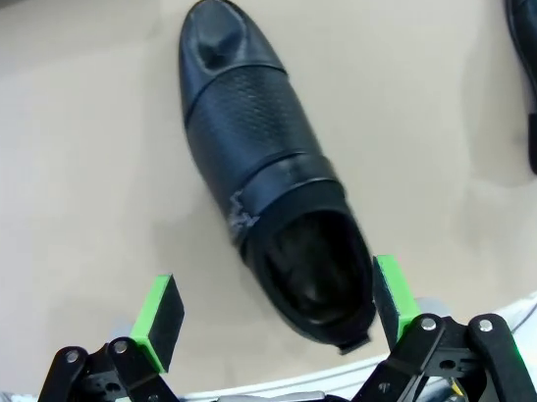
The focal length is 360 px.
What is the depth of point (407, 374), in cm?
7.7
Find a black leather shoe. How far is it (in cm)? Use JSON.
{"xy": [273, 183], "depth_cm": 21.4}
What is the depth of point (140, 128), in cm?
27.9
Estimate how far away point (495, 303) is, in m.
0.346
